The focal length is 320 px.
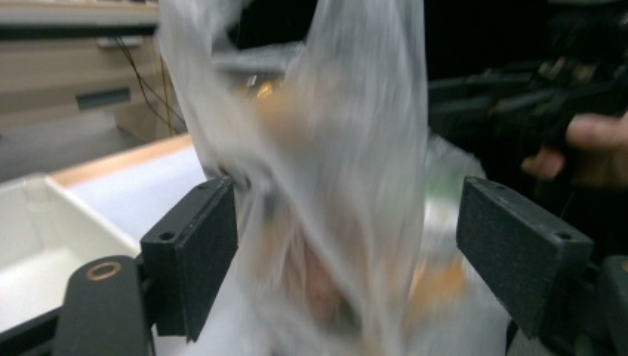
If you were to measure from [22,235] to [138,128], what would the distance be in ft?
5.526

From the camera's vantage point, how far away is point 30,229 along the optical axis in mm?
318

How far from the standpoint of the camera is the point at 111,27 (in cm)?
102.3

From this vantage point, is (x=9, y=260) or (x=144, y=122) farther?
(x=144, y=122)

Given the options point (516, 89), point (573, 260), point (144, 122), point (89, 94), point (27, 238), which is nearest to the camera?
point (573, 260)

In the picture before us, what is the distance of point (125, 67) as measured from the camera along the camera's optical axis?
4.489ft

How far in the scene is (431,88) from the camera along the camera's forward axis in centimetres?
27.4

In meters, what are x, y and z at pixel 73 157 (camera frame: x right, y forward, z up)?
(-1.211, 1.600, 0.100)

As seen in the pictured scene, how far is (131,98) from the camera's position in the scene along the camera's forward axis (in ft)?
4.781

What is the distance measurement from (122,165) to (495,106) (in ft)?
1.727

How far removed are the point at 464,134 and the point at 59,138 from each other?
215.3 centimetres

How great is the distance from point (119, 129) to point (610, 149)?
2205 millimetres

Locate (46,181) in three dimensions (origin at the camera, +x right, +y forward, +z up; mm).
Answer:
(-260, 309, -4)

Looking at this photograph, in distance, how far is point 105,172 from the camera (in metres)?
0.488

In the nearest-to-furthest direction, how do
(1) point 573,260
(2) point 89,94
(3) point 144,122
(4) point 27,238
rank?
(1) point 573,260, (4) point 27,238, (2) point 89,94, (3) point 144,122

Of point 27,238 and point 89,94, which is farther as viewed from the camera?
point 89,94

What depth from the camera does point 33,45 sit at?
1110 millimetres

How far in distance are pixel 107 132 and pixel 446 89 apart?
2.090 m

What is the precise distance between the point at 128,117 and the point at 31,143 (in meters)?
0.475

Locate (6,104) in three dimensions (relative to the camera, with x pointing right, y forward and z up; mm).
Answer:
(-1094, 1135, 260)

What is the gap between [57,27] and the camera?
0.919 metres

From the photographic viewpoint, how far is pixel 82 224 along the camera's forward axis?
291 millimetres

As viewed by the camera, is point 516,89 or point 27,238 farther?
point 27,238
